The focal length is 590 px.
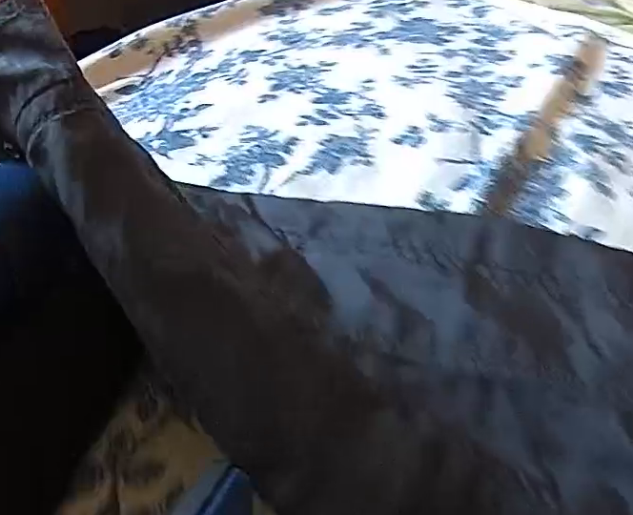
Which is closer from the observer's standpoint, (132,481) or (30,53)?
(30,53)

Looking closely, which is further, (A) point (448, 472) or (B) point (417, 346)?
(B) point (417, 346)

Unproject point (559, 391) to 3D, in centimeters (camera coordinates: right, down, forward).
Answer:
(7.0, 3.9, 15.6)

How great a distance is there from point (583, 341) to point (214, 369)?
0.117m

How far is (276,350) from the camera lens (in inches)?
4.95

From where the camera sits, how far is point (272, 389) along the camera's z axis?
121 mm

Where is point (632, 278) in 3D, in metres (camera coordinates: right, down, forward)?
(0.113, 0.006, 0.189)

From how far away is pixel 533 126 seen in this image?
0.904ft

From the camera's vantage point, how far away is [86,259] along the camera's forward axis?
143mm

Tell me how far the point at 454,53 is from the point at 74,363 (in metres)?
0.299

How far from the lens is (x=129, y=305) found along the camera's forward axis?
0.118 meters

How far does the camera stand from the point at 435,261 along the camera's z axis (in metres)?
0.200

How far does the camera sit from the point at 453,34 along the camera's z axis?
377mm

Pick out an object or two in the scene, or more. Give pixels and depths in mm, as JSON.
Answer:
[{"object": "floral bedsheet", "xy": [437, 98], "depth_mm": 302}, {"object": "cuff", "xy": [2, 58], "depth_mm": 127}]

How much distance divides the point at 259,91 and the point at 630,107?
0.218 m

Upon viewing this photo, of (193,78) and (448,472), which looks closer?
(448,472)

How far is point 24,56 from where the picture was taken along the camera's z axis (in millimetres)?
126

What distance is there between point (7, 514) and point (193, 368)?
0.068m
